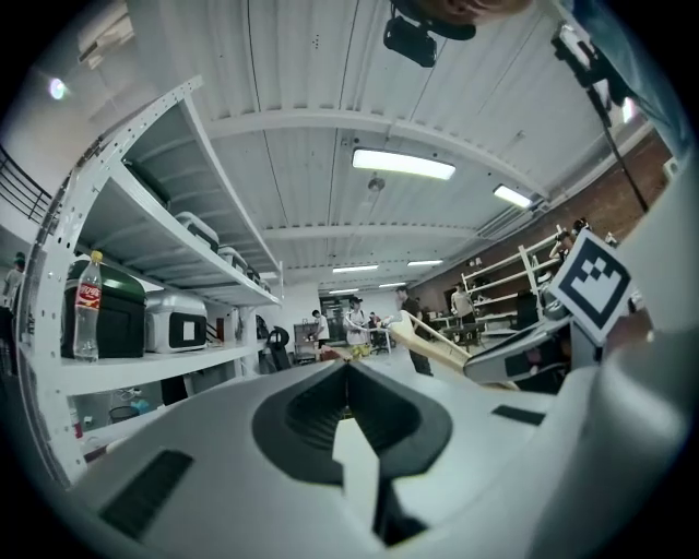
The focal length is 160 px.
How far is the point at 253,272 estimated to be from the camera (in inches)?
51.96

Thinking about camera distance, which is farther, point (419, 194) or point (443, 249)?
point (443, 249)

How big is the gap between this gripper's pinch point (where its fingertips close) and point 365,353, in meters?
2.842

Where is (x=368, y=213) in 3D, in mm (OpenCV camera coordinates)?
(353, -1119, 2662)

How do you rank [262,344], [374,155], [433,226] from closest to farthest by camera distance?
[262,344] < [374,155] < [433,226]

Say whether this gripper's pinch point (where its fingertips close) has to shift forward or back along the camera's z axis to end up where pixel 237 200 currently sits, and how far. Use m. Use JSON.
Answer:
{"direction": "forward", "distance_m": 0.684}

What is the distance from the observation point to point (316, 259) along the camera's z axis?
4107 millimetres

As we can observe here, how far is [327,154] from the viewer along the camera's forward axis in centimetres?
152.8

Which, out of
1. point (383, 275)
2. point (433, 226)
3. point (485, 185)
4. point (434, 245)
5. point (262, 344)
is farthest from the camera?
point (383, 275)

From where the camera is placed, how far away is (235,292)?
42.39 inches

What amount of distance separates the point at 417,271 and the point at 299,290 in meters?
3.692

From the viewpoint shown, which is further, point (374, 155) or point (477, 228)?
point (477, 228)

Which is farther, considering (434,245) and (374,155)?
(434,245)

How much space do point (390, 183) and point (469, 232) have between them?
2754mm

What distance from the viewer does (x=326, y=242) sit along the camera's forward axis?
11.081ft

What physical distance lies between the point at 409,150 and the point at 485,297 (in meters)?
4.195

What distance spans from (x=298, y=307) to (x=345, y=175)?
3940 mm

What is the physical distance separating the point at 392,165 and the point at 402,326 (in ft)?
5.504

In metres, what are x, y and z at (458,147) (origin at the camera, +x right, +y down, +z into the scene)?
(1.176, -1.404, 1.276)

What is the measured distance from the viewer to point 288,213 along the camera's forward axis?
7.758 ft

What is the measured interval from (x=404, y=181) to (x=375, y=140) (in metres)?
0.804

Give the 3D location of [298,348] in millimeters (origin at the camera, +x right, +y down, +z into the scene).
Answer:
(-1424, 2025, 4466)

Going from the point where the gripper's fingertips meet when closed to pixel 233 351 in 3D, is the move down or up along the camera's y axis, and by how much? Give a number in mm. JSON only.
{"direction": "down", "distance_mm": 284}

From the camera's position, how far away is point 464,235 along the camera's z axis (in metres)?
3.383

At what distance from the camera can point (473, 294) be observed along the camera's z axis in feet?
12.959

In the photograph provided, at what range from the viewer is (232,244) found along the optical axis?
1.186 m

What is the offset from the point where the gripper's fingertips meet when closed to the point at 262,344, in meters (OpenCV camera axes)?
(-0.610, 0.409, 0.936)
